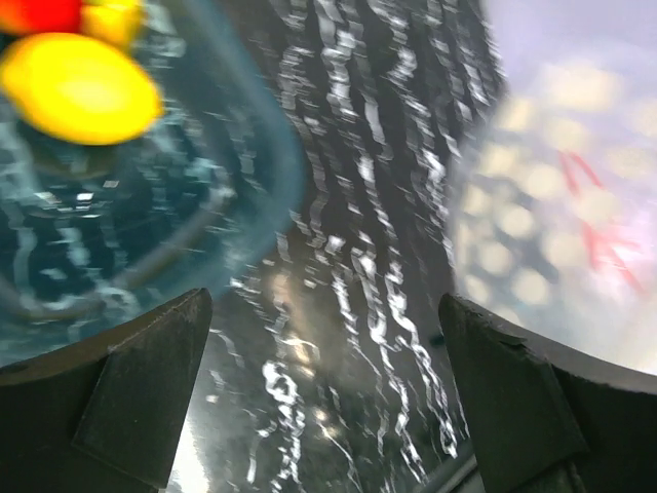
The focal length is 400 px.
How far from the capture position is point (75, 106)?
0.240 meters

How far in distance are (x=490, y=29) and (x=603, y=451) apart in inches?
30.82

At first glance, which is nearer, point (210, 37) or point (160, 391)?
point (160, 391)

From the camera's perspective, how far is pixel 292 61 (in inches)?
16.67

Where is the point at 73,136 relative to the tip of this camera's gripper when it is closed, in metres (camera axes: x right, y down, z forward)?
(-0.162, -0.092, 0.104)

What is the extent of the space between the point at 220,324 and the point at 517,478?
11.16 inches

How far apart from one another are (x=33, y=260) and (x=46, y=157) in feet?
0.243

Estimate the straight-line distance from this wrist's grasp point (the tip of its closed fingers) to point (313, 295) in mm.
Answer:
249

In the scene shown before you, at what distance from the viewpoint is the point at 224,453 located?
324mm

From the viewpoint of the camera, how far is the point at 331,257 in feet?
1.364

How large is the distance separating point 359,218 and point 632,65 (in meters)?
0.513

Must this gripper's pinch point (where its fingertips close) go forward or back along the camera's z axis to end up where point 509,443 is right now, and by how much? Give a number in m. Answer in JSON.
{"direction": "back", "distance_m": 0.056}

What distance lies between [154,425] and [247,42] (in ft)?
1.269

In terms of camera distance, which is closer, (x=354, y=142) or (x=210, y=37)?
(x=210, y=37)

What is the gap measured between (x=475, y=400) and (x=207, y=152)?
311 millimetres

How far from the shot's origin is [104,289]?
291mm

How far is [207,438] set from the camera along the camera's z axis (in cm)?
31.9

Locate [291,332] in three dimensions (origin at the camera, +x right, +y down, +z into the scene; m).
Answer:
(-0.037, 0.077, 0.376)

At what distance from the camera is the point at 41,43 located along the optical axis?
232 millimetres

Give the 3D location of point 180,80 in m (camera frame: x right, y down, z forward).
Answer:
(-0.131, -0.149, 0.348)

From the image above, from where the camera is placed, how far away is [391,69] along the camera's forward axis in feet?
1.693

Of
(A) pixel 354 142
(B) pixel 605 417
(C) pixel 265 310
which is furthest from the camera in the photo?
(A) pixel 354 142

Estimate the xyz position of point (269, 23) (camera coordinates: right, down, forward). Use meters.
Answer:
(-0.063, -0.237, 0.414)

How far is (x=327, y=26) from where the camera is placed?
0.462 meters

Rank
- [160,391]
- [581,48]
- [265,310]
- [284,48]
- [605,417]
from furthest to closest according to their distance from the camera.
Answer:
[581,48] > [284,48] > [265,310] > [160,391] > [605,417]

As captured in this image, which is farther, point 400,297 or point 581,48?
point 581,48

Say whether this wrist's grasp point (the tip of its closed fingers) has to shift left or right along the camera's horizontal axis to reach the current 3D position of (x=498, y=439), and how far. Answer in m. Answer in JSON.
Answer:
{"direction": "right", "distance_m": 0.044}
